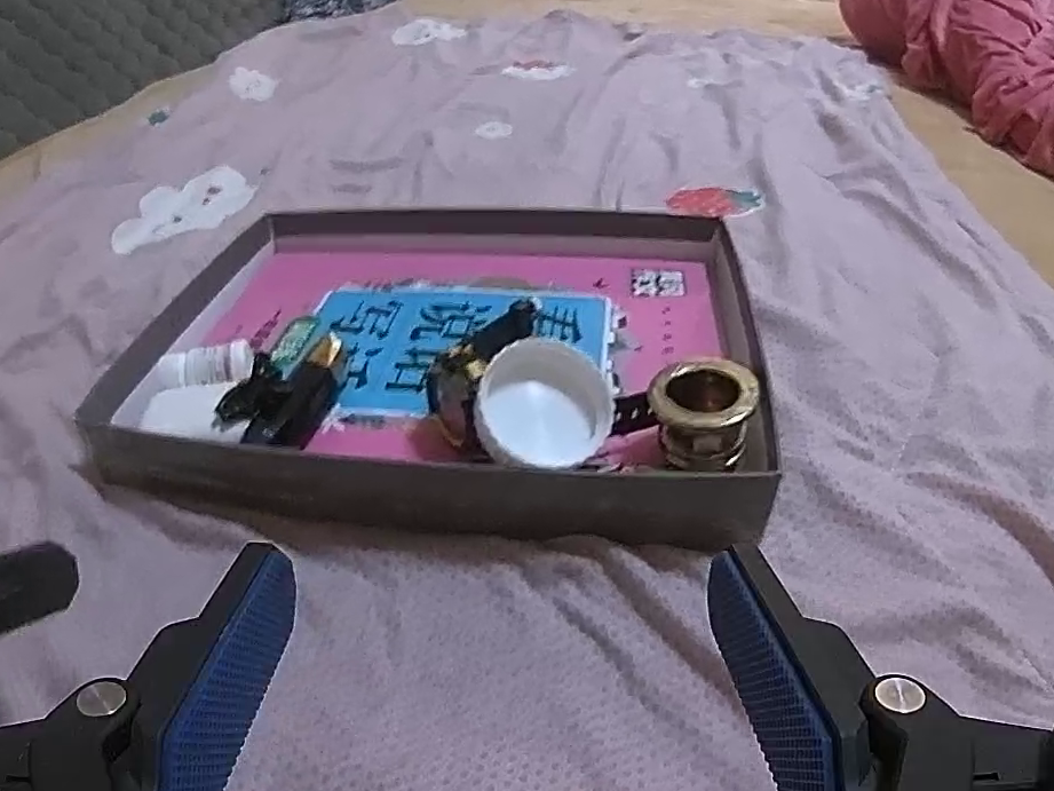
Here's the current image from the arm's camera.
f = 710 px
For my lab report, what is the width of the white cap at (541, 404)? Answer: Something like 5.1 centimeters.
the depth at the white cap at (541, 404)? Answer: I'd say 25.9 centimeters.
